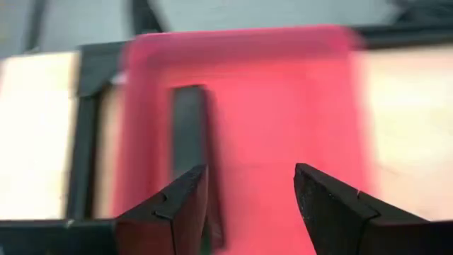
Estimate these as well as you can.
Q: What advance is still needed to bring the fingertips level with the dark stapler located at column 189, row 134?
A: 76 mm
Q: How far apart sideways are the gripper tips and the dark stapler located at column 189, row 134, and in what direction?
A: left 42 mm
